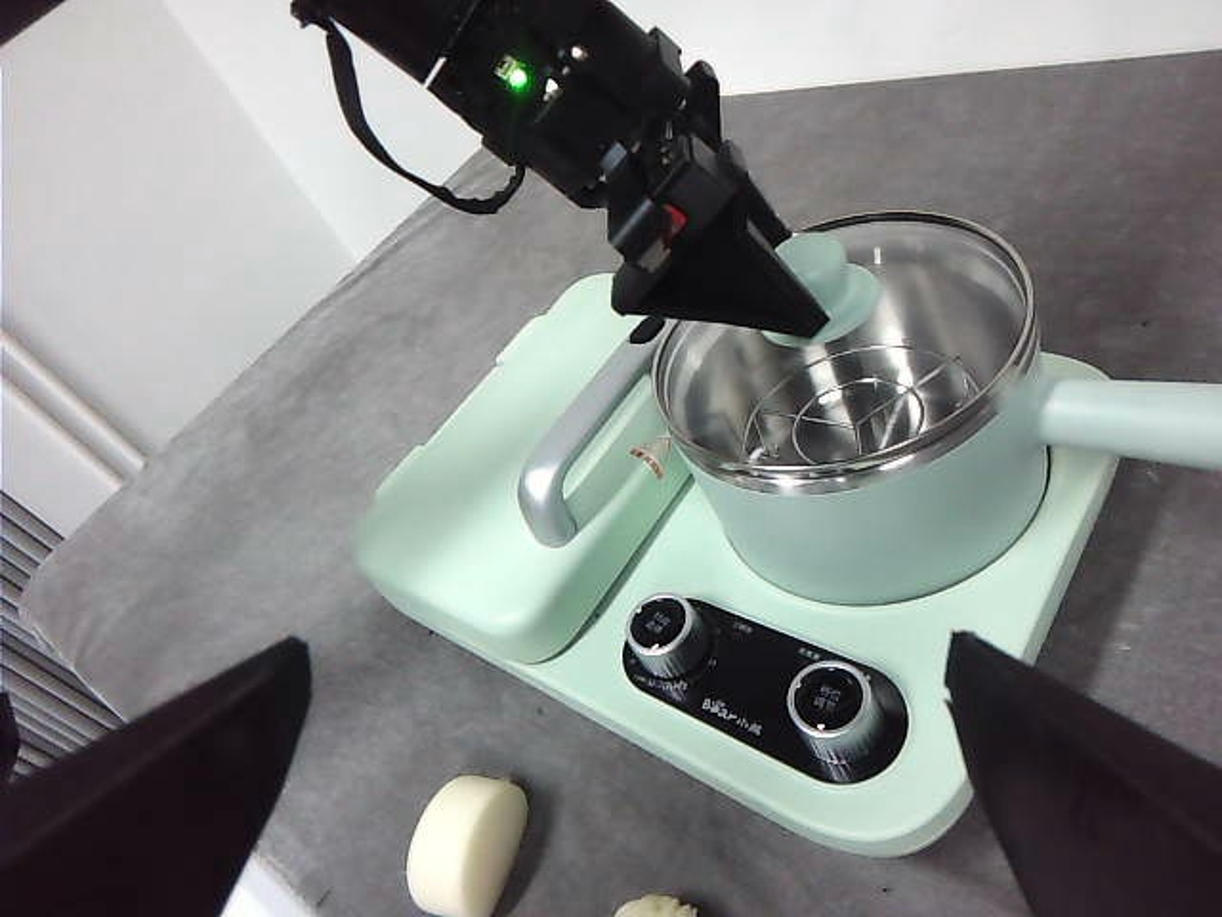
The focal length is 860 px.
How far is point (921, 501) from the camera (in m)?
0.322
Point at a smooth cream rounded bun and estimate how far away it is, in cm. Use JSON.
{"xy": [468, 830], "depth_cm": 39.5}
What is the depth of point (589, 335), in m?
0.535
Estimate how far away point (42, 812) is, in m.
0.078
